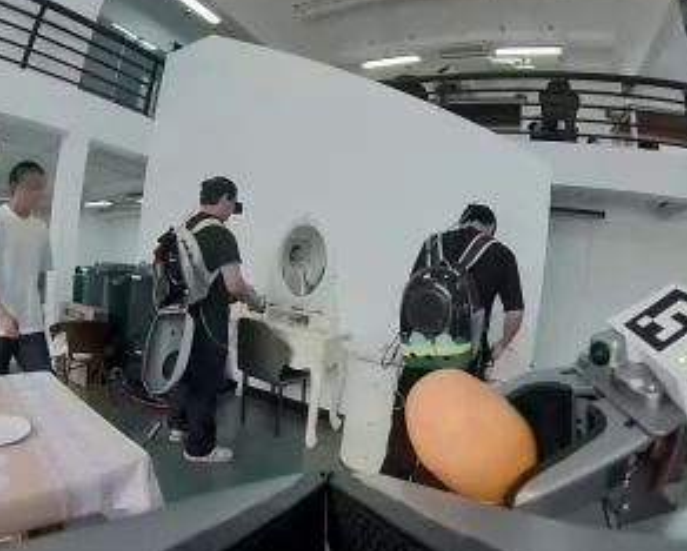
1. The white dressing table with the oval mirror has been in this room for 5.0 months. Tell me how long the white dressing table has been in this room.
The white dressing table has been in this room for 5.0 months.
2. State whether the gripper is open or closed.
Partly open, around an object
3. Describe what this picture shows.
A gripper holds an egg-shaped object in a white-walled room where two people wearing backpacks stand near a white dressing table with an oval mirror, and another person stands by a table on the left.
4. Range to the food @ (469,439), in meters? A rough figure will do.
0.2
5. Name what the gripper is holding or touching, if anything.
An orange-brown egg-shaped object
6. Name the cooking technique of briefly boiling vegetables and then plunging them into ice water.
Blanching
